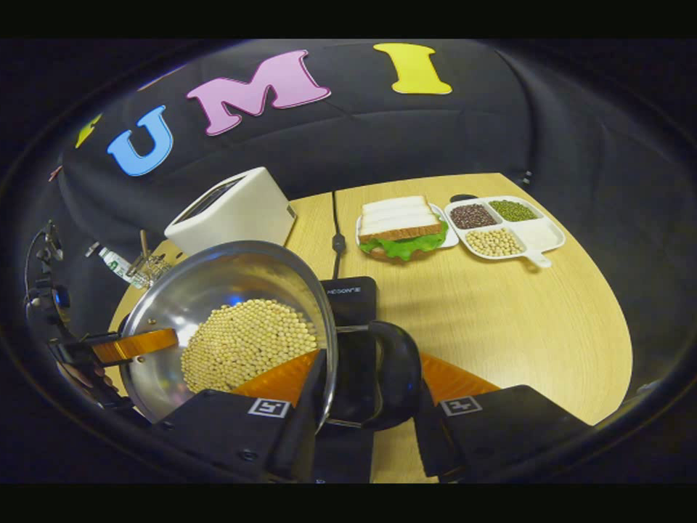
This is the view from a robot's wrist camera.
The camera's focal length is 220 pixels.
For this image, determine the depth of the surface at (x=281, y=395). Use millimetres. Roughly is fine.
78

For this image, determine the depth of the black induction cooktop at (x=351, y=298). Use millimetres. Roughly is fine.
206

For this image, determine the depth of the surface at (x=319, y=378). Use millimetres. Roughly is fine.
98

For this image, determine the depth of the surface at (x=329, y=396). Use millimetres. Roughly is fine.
95

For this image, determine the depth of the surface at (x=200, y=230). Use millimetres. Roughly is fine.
235

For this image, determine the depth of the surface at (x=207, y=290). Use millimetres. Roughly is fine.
227

